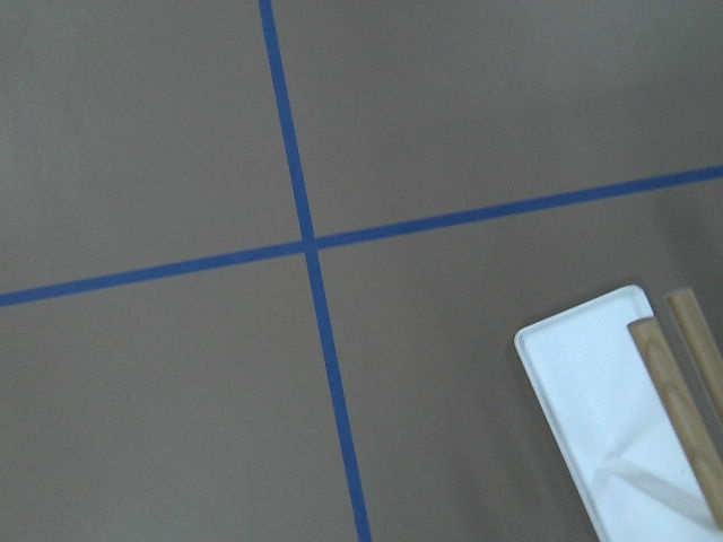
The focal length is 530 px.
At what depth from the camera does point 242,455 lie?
1.289ft

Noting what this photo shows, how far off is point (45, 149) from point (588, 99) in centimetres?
42.3

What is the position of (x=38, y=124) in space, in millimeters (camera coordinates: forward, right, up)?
(407, -251, 116)

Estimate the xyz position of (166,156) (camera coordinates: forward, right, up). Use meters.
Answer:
(0.406, -0.151, 0.091)

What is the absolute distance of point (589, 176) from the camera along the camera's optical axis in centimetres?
40.6

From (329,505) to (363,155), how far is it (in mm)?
266

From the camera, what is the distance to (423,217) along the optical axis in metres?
0.404

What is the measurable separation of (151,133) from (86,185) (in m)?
0.064

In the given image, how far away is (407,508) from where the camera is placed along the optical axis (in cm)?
39.2

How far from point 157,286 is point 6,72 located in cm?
20.8

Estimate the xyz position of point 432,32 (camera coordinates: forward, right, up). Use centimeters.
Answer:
(41.2, 5.5, 19.0)

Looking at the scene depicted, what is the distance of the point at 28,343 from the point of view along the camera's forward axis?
0.397m

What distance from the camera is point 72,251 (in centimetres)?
40.1

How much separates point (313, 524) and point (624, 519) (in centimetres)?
23.1

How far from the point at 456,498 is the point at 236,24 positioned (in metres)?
0.402

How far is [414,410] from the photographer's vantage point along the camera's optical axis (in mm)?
396

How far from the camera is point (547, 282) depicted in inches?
15.82

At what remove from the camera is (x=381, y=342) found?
0.399 m
